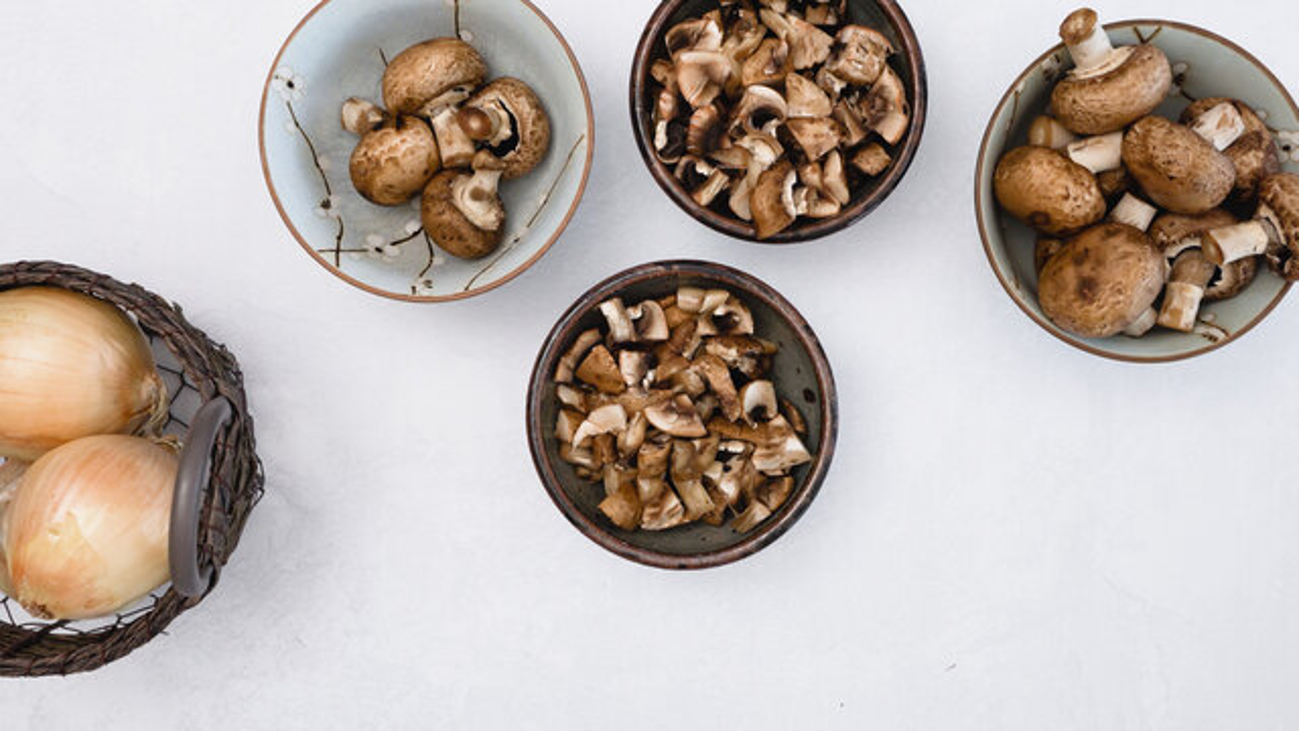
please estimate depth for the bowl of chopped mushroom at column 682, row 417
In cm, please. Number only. 50.8
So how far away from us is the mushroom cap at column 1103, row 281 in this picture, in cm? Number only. 47.9
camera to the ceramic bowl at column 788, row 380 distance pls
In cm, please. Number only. 53.1
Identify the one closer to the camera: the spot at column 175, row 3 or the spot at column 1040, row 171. spot at column 1040, row 171
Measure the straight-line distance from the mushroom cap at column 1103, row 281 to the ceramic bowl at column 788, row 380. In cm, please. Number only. 12.3
